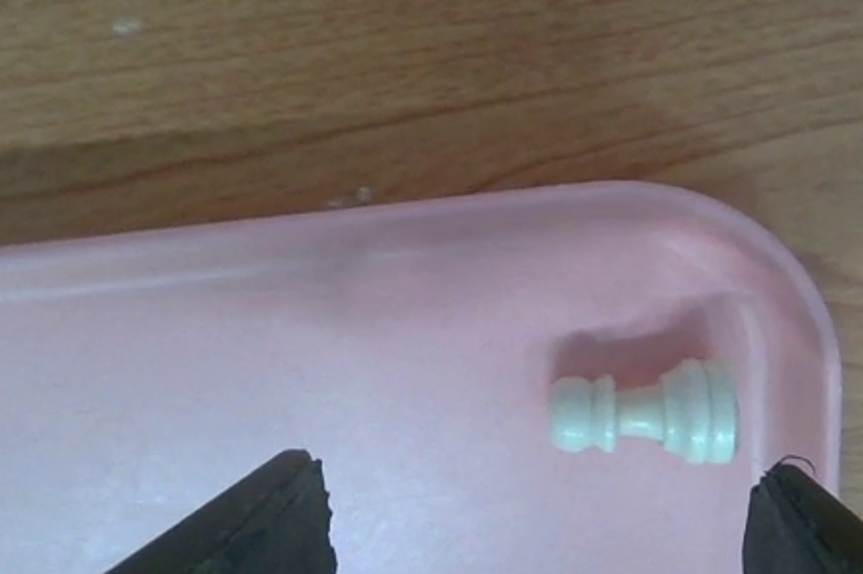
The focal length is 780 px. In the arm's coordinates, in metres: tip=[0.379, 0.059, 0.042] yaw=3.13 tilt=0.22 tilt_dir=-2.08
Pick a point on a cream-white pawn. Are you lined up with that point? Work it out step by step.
Cream-white pawn: at (689, 410)
Spot straight below the gripper: (527, 396)
Gap right in the picture ≈ 0.023 m
Gap up in the picture ≈ 0.003 m
Picture right, in the arm's axes = (cos(yaw), sin(yaw)) = (cos(3.13), sin(3.13)) = (-1.000, 0.012)
Picture up, in the arm's axes = (-sin(yaw), cos(yaw)) = (-0.012, -1.000)
Move = gap right · picture right + gap up · picture up = 0.023 · (-1.000, 0.012) + 0.003 · (-0.012, -1.000) = (-0.023, -0.003) m
Goal = tip + move = (0.379, 0.059) + (-0.023, -0.003) = (0.356, 0.056) m
Distance to move = √((-0.023)² + (-0.003)²) = 0.023 m
Lined up (within 0.02 m)? 0.023 ≥ 0.02, so no
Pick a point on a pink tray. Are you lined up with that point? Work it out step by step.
Pink tray: at (96, 384)
Spot straight below the gripper: (527, 396)
Gap right in the picture ≈ -0.065 m
Gap up in the picture ≈ 0.005 m
Picture right, in the arm's axes = (cos(yaw), sin(yaw)) = (cos(3.13), sin(3.13)) = (-1.000, 0.012)
Picture up, in the arm's axes = (-sin(yaw), cos(yaw)) = (-0.012, -1.000)
Move = gap right · picture right + gap up · picture up = -0.065 · (-1.000, 0.012) + 0.005 · (-0.012, -1.000) = (0.065, -0.006) m
Goal = tip + move = (0.379, 0.059) + (0.065, -0.006) = (0.444, 0.053) m
Distance to move = √(0.065² + (-0.006)²) = 0.065 m
Lined up (within 0.02 m)? 0.065 ≥ 0.02, so no
